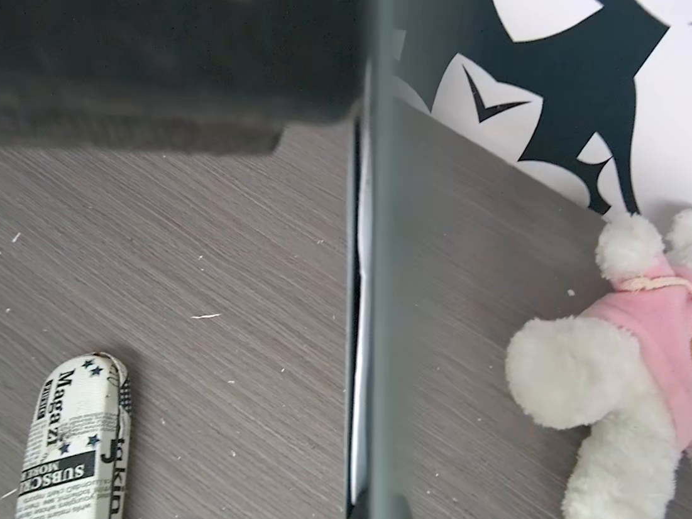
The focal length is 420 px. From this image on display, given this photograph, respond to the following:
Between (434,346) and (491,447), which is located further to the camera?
(434,346)

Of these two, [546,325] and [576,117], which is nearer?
[546,325]

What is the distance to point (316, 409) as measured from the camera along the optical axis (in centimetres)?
35.2

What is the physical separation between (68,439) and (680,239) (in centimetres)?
50.7

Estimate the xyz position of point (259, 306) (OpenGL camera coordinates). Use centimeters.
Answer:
(-7.7, -4.1, -39.2)

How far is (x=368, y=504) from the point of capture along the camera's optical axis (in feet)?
0.285

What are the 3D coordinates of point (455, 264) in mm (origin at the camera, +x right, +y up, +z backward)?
(113, -6, -419)

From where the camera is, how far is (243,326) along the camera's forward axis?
38.4 cm

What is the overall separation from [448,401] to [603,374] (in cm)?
14.3

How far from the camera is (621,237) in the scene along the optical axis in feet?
1.005

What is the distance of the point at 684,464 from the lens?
0.333 meters

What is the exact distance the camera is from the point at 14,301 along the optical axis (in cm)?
38.8

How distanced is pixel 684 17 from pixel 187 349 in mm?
482

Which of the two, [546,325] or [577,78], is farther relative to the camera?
[577,78]

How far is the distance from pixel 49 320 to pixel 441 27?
0.454 meters

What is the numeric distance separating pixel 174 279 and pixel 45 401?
0.408ft

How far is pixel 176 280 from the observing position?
0.402 meters

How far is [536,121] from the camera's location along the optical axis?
17.85 inches

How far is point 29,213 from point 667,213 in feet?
2.117

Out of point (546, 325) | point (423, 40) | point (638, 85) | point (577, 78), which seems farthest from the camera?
point (423, 40)

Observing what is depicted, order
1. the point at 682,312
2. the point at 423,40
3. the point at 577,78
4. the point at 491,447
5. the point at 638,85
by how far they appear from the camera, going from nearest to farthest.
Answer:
the point at 682,312, the point at 491,447, the point at 638,85, the point at 577,78, the point at 423,40

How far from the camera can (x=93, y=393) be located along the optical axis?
0.323m

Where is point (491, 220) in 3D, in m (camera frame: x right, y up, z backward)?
(0.159, 0.039, -0.447)
